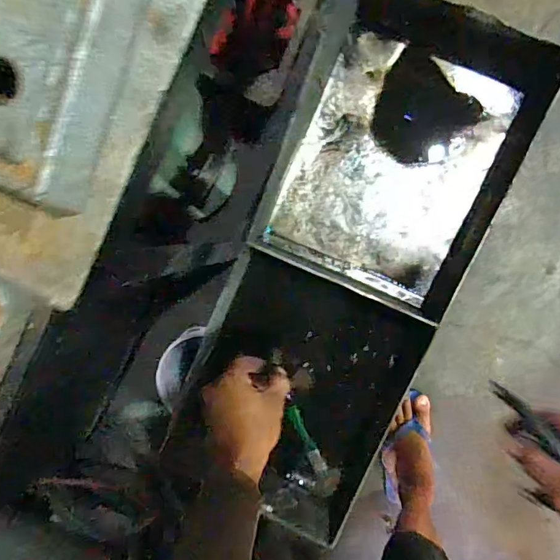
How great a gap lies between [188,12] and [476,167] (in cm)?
47.7

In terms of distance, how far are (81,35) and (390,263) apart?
50.9cm

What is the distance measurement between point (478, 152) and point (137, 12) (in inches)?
19.89

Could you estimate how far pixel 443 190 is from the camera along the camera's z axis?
69.7cm

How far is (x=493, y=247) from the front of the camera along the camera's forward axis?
977 mm

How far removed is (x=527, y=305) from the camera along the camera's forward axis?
3.209 feet

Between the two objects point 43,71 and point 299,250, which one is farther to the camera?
point 299,250

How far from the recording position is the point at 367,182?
2.336 feet

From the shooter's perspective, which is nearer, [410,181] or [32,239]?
[32,239]

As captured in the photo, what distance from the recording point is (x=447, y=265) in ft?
2.26

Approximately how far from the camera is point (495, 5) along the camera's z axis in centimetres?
102.9

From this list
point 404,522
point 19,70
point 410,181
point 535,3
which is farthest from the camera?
point 535,3

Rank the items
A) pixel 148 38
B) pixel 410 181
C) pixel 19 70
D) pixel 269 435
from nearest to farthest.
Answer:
1. pixel 19 70
2. pixel 148 38
3. pixel 269 435
4. pixel 410 181

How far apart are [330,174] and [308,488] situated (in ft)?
1.51

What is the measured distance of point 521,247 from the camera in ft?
3.19

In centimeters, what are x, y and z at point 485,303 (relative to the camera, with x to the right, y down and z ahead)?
(41.9, 4.8, 99.3)

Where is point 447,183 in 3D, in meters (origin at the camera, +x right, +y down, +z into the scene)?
(0.236, -0.134, 0.694)

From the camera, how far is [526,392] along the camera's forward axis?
98.5 cm

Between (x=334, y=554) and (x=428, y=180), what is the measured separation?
80.0 centimetres

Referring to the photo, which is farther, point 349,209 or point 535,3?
point 535,3

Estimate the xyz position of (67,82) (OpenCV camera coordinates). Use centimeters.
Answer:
(-13.4, -12.5, 31.8)

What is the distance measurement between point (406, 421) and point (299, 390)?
373 millimetres

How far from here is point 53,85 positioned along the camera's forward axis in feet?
1.04
